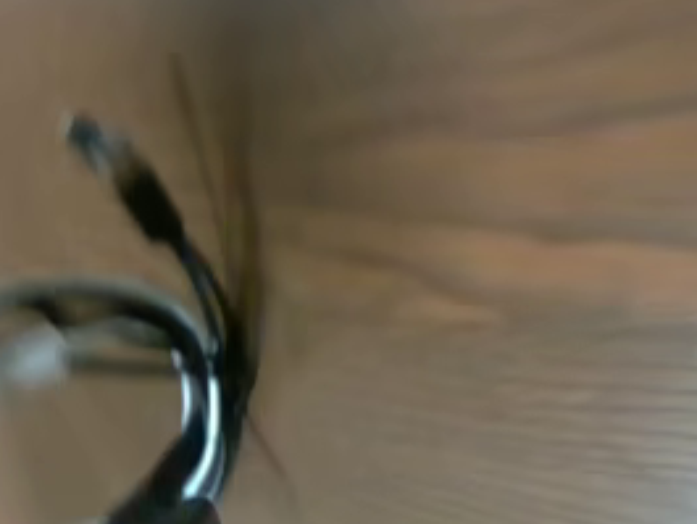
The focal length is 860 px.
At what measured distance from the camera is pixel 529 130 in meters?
0.201

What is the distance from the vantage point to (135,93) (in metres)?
0.367

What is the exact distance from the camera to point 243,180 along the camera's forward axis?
30.8cm

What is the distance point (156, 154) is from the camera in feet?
1.177

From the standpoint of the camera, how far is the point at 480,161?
0.216 m

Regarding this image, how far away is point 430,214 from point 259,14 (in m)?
0.101

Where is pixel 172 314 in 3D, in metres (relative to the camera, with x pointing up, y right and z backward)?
(-0.022, -0.070, -0.363)

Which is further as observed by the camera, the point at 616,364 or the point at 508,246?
the point at 508,246

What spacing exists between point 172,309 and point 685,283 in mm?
238

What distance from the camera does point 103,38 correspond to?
15.09 inches

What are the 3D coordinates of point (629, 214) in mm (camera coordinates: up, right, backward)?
(10, 62, -182)

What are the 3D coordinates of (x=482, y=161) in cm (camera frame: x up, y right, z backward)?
(2.5, 3.5, -21.5)

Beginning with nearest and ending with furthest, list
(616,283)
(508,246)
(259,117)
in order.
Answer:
(616,283) < (508,246) < (259,117)

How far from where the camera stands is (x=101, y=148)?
0.400 metres

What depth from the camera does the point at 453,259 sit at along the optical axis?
8.96 inches

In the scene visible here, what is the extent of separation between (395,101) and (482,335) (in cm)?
6.9

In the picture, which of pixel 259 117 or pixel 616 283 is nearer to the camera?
pixel 616 283

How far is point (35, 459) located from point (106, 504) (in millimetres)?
104

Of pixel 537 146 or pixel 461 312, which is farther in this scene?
pixel 461 312

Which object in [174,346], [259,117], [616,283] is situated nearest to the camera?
[616,283]

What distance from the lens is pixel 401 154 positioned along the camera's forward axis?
23.9cm

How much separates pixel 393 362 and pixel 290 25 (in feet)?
0.363

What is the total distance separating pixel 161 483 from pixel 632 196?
0.274m
